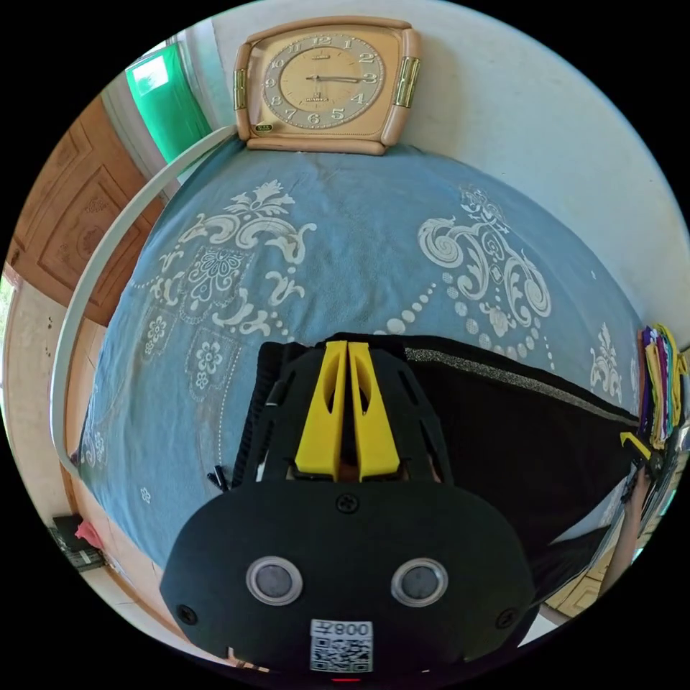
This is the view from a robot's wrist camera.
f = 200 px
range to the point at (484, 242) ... 231 millimetres
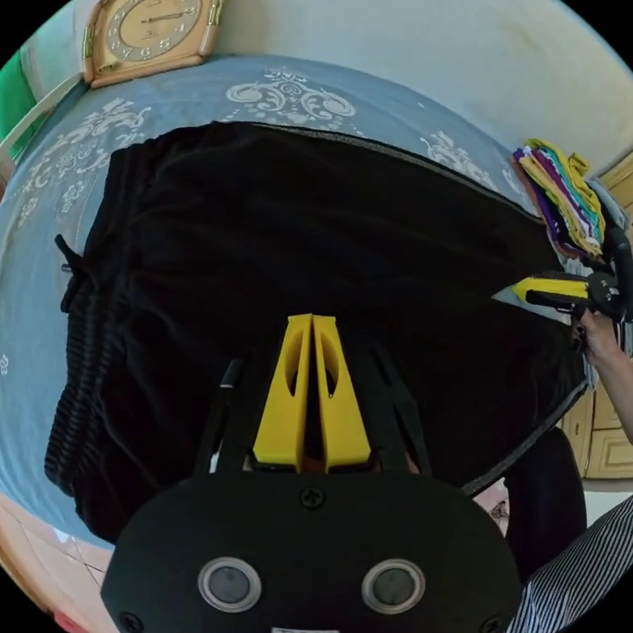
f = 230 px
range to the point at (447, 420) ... 184 millimetres
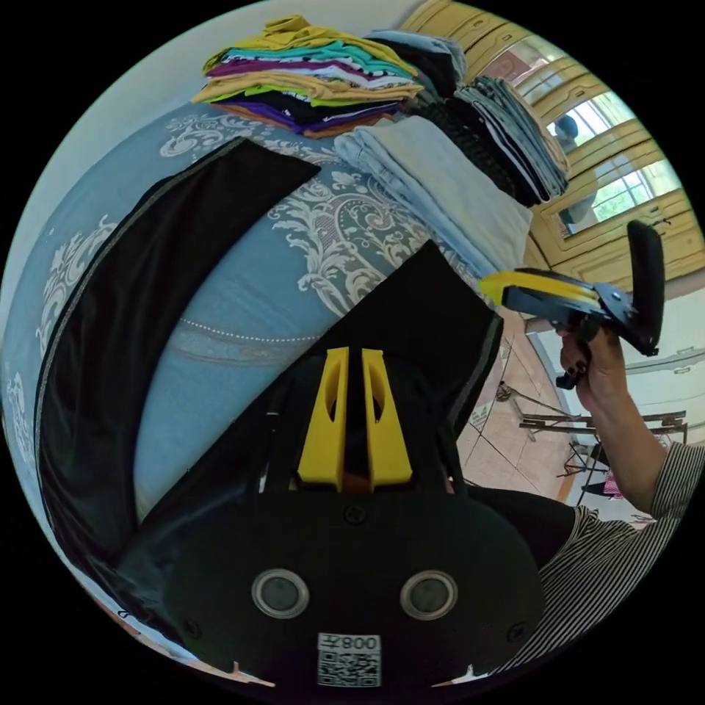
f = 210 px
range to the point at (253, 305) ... 177 millimetres
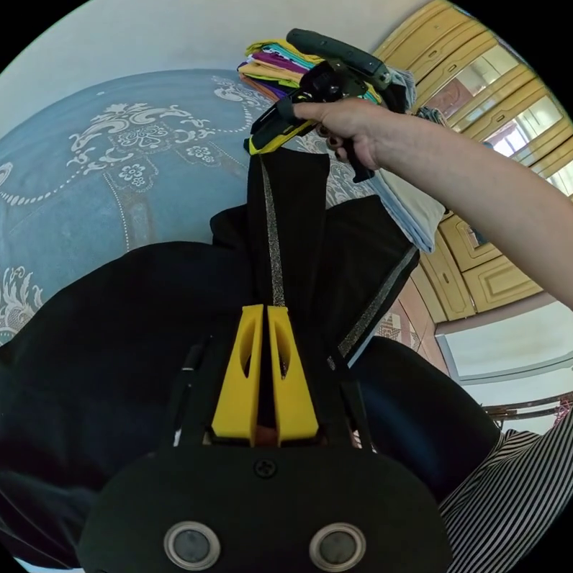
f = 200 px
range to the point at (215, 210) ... 249 millimetres
